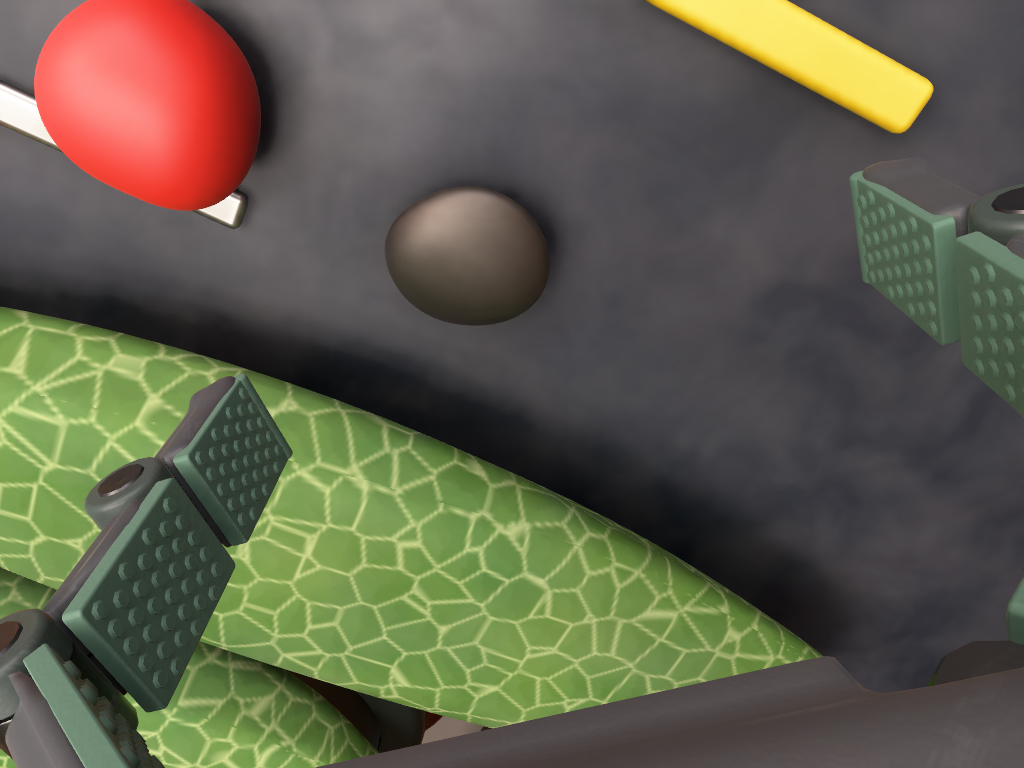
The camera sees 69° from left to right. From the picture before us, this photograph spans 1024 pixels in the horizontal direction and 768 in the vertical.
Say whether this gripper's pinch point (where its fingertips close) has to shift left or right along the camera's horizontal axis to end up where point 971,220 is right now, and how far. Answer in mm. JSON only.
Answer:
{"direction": "right", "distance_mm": 66}

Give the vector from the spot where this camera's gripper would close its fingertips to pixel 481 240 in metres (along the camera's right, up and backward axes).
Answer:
(-0.017, 0.034, -0.075)

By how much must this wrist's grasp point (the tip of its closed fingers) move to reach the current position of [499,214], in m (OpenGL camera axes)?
(-0.011, 0.042, -0.073)

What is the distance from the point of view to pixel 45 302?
11.12 inches

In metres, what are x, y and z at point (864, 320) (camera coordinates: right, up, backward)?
(0.134, 0.024, -0.286)

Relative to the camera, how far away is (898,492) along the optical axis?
32.7 cm

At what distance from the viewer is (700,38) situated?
23.7 centimetres

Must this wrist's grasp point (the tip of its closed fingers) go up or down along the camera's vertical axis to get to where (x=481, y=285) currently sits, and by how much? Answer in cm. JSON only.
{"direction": "up", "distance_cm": 2.0}

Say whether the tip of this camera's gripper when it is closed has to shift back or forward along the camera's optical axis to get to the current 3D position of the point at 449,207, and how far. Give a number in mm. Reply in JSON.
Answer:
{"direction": "forward", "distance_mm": 72}

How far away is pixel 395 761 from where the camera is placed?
57 mm

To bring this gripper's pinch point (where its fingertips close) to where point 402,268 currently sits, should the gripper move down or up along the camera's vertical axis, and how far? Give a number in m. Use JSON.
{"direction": "up", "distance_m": 0.026}

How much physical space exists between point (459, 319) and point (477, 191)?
4.9 centimetres

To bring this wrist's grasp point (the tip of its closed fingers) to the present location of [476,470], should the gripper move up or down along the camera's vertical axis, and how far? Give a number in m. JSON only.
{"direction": "down", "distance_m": 0.043}

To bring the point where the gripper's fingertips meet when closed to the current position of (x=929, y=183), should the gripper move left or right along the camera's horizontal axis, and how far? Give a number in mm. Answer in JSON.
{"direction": "right", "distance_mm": 68}

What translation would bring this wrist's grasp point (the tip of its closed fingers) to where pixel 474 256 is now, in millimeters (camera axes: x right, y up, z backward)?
(-19, 29, -78)

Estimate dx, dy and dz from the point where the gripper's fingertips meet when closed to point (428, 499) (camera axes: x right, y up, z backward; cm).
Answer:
(-3.5, -5.2, -8.1)

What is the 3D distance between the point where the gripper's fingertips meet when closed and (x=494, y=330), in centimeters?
11.9

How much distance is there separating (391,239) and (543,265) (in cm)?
5.2

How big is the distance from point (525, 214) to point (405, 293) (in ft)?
0.171

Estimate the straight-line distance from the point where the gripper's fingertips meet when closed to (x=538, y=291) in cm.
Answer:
9.6
